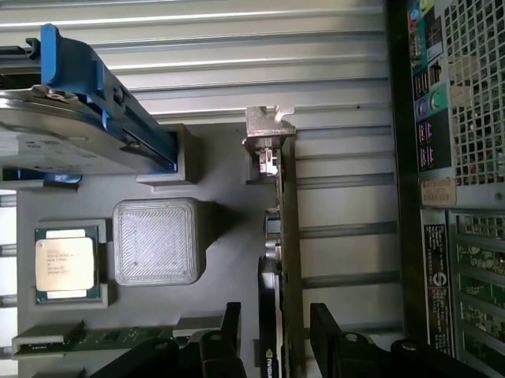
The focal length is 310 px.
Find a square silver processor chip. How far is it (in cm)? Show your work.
Position in the image: (64, 260)
Edge pixels: (35, 265), (94, 263)
Size in the image = √((94 - 35)² + (265 - 263)²) = 59 px
Physical size ≈ 4.2 cm
Depth = focal length · physical size / size in the image = 310 · 4.2 / 59 = 22.1 cm
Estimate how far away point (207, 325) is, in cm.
22.0
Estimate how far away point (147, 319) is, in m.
0.236
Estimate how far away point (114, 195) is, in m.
0.241
